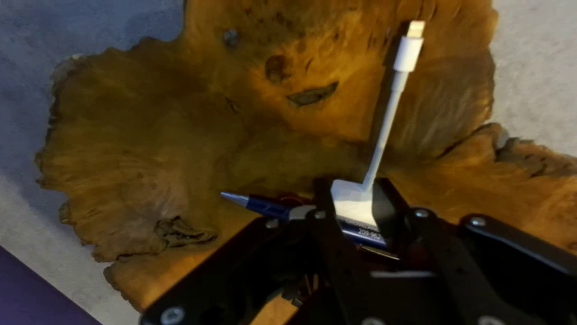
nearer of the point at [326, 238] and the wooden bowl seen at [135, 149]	point at [326, 238]
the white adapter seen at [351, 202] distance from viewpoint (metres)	0.18
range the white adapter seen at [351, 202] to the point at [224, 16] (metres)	0.11
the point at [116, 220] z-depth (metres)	0.17
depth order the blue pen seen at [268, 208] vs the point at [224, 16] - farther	blue pen seen at [268, 208]
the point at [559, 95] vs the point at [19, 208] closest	point at [559, 95]
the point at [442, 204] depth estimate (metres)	0.17
